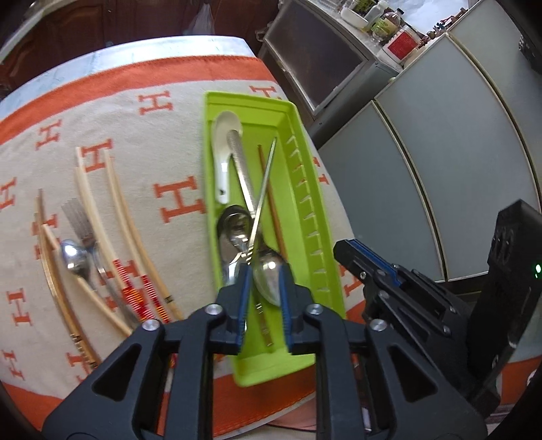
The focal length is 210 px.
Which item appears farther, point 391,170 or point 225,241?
point 391,170

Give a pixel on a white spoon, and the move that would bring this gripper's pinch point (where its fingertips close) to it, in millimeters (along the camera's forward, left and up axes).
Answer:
(224, 152), offset (95, 46, 102)

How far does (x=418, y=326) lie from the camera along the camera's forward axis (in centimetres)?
7.1

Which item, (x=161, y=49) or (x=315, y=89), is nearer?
(x=161, y=49)

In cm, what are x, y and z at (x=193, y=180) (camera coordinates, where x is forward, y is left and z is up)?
(21.5, 7.8, 3.5)

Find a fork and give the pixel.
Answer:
(76,217)

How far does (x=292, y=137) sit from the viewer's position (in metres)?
0.252

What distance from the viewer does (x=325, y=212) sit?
0.675ft

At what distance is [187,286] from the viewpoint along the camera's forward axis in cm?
18.1

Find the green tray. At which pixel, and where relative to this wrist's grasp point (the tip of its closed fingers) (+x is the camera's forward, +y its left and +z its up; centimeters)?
(307, 190), offset (9.7, -4.7, 6.0)

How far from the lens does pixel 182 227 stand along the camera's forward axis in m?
0.197

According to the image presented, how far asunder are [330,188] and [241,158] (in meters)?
0.132

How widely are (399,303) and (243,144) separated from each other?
23.4 centimetres

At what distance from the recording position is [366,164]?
1.864 ft

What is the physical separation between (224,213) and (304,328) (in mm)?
149

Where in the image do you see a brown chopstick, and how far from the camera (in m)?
[278,230], 0.227 m

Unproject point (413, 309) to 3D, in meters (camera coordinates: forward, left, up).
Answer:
(0.083, -0.081, -0.054)

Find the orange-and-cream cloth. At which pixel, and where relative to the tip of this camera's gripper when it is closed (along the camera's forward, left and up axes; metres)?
(136, 135), offset (0.073, 0.156, 0.127)

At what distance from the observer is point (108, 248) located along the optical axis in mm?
156

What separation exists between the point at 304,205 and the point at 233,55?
0.329m

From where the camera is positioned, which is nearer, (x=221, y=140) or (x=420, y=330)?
(x=420, y=330)

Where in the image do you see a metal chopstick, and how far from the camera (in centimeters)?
(263, 196), 23.2 centimeters

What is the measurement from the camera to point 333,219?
10.48 inches
